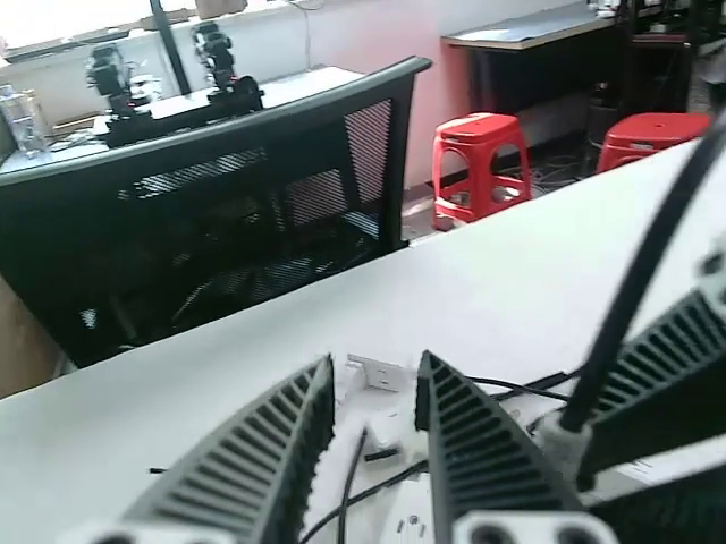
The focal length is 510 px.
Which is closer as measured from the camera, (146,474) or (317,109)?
(146,474)

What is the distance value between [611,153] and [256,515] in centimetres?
201.1

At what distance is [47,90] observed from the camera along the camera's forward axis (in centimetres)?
180.1

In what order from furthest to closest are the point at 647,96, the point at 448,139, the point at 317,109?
the point at 647,96 > the point at 448,139 > the point at 317,109

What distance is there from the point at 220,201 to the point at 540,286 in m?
0.379

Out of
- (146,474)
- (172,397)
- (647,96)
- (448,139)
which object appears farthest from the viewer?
(647,96)

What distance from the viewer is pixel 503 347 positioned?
41.2 cm

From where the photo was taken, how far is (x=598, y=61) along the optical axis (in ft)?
8.533

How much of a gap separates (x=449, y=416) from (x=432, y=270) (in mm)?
443

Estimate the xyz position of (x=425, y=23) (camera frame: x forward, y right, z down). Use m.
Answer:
(2.351, 0.282, -1.145)

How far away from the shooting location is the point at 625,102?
2305 millimetres

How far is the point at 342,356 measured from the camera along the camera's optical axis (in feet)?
1.463

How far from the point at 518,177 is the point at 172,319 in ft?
5.796

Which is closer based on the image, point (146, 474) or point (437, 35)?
point (146, 474)

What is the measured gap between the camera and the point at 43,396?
49.0cm

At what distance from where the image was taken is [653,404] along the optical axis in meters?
0.135

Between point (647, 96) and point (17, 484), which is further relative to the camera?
point (647, 96)

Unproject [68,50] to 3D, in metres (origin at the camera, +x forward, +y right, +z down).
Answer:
(1.807, -1.042, -0.787)

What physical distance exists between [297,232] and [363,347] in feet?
0.908

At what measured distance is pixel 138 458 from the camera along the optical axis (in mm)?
387

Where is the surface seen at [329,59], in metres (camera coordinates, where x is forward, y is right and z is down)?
(2.235, -0.151, -0.932)

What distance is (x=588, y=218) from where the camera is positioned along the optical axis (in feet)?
1.880

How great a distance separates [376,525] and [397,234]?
1.568 ft
